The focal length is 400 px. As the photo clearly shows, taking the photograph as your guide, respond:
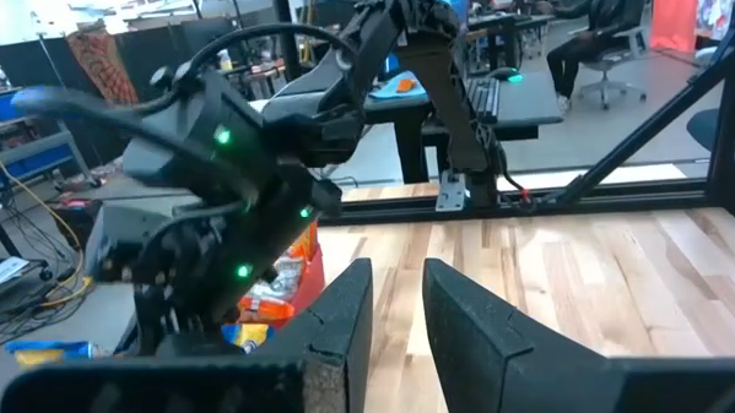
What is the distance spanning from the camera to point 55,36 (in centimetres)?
459.8

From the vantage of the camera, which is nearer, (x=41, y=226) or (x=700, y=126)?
(x=700, y=126)

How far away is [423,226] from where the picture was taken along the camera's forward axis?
0.749 m

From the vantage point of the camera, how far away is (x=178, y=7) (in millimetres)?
5015

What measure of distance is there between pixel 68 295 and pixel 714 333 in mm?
3229

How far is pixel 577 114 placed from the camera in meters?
3.816

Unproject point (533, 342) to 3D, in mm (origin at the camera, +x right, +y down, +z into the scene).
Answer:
(26, 21, 63)

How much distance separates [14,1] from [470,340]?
6.188m

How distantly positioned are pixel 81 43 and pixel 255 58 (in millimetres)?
2141

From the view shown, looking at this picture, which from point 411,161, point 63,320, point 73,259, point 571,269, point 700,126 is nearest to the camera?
point 571,269

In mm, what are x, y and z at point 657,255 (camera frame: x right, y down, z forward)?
(403, 68, 553)

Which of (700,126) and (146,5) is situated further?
(146,5)

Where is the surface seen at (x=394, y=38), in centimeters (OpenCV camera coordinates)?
(2.7, -16.9, 39.8)

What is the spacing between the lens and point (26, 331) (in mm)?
2291

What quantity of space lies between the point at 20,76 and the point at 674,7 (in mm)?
7471

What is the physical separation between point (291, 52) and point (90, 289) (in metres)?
2.415

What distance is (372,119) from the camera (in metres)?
1.135

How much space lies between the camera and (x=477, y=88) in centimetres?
132.8

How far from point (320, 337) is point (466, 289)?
0.115ft

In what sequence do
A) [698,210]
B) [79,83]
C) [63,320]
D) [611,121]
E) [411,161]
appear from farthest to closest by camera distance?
[79,83] > [611,121] > [63,320] > [411,161] > [698,210]

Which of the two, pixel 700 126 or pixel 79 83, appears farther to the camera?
pixel 79 83

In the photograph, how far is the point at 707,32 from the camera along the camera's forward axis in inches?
179.66

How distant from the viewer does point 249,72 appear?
15.830ft
